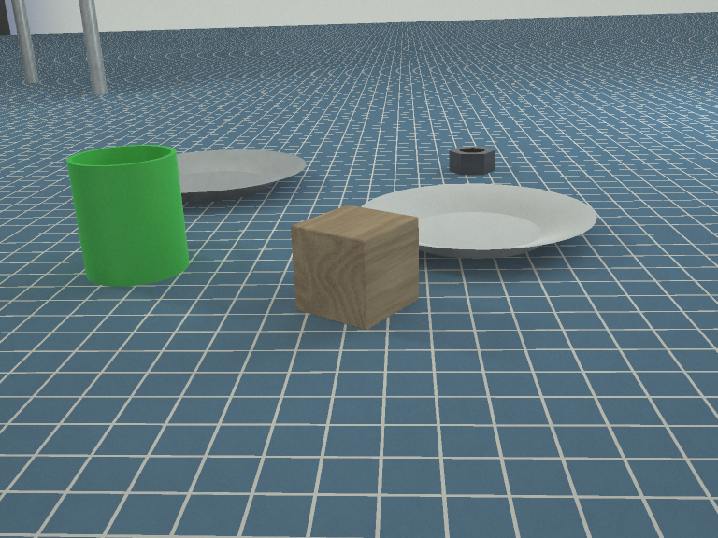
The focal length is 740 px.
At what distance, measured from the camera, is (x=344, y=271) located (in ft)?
1.26

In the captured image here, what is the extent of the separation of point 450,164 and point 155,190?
0.35 metres

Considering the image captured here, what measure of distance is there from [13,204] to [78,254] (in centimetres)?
18.5

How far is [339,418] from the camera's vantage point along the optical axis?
0.31 meters

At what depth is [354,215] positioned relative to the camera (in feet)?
1.35

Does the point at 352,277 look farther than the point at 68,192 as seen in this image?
No

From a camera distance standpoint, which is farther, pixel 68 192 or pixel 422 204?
pixel 68 192

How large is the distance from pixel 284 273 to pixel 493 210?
188 millimetres

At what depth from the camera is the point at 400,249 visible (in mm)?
398

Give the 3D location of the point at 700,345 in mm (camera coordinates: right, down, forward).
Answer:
(166, 37, 359)

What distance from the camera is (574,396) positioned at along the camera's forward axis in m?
0.32

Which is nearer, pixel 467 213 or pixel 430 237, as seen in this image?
pixel 430 237

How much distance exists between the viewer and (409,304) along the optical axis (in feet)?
1.36

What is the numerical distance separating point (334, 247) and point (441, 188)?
9.29 inches

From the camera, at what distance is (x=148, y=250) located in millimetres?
456

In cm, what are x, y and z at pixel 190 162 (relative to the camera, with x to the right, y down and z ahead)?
(-17.1, -10.8, 75.0)

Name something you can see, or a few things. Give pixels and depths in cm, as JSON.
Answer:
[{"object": "plate", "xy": [232, 173], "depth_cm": 73.2}, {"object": "mug", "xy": [129, 214], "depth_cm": 44.4}, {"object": "cube", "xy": [355, 264], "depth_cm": 37.7}]

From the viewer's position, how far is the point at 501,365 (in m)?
0.35
